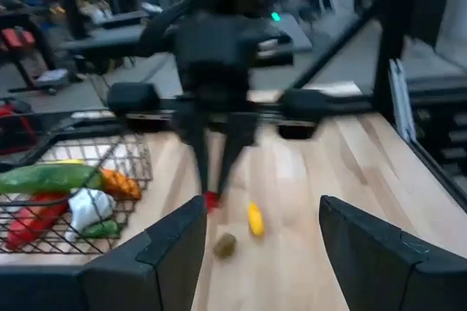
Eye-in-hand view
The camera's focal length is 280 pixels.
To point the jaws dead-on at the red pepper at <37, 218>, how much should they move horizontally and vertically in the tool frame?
Left 29.8 cm, then down 16.1 cm.

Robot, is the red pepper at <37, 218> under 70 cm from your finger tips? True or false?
True.

